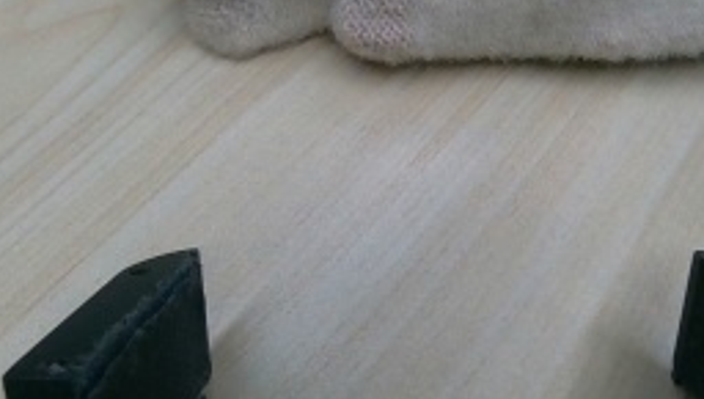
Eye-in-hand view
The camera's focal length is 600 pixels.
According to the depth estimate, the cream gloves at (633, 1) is 12 centimeters from the camera.
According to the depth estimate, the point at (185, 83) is 14 centimeters from the camera.
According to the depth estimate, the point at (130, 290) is 8 centimeters from the camera.
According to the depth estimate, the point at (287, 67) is 14 centimeters from the camera.
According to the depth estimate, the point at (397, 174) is 12 centimeters from the camera.
